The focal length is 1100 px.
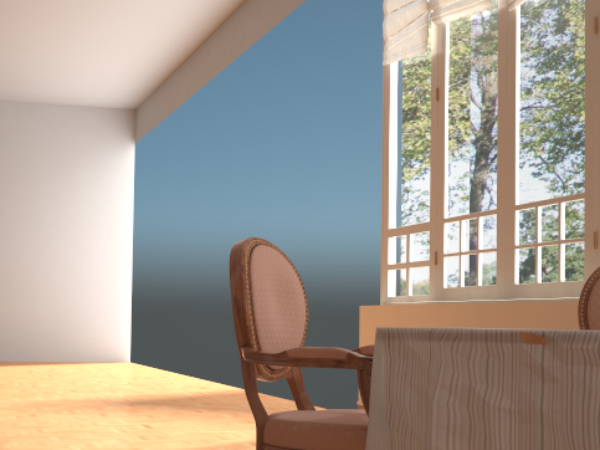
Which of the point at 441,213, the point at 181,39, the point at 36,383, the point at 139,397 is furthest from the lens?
the point at 181,39

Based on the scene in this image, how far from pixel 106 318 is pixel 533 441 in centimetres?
1511

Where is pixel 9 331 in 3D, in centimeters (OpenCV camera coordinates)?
(-443, 162, 1656)

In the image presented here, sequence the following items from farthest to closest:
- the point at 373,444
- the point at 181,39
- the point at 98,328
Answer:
the point at 98,328
the point at 181,39
the point at 373,444

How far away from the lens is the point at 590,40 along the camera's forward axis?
207 inches

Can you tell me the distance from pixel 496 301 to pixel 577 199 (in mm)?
905

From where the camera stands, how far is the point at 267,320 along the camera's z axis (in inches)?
120

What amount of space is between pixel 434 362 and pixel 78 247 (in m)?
15.0

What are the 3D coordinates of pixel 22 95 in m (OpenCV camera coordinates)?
(-4.15, -1.94, 16.42)

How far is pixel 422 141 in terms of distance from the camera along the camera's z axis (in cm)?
699

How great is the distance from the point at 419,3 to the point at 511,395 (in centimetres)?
489

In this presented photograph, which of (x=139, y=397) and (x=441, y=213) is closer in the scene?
(x=441, y=213)

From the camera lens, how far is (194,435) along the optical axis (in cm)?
648

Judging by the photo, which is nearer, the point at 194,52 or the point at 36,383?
the point at 36,383

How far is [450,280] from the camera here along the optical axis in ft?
21.4

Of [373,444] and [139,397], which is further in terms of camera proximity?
[139,397]

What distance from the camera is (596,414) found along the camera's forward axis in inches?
91.5

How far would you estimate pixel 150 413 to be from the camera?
313 inches

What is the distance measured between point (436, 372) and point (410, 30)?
4890 millimetres

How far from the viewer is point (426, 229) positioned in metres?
6.85

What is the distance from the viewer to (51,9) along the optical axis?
11.9 metres

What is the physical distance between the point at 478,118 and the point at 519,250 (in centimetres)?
90

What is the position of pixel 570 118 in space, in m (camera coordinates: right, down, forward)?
(1.30, -0.51, 5.40)
